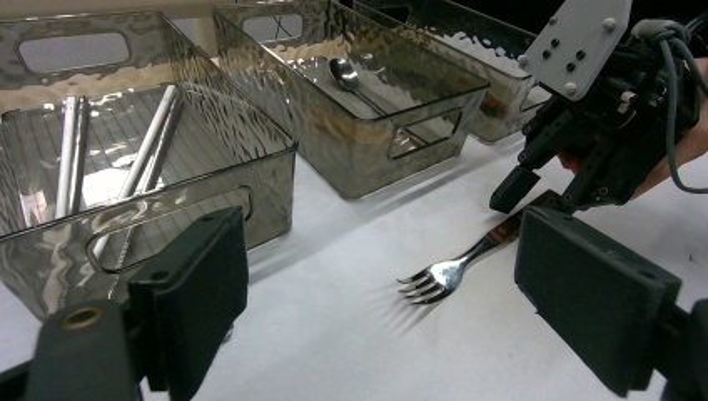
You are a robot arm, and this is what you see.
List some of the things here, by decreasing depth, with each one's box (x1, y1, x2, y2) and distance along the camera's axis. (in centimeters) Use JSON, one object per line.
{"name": "metal spoon", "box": [329, 58, 426, 150], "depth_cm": 43.8}
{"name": "clear gray plastic bin", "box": [0, 12, 297, 319], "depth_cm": 31.9}
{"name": "silver metal utensil", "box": [55, 95, 78, 219], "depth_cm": 29.7}
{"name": "clear gray plastic bin", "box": [214, 0, 488, 199], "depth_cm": 27.0}

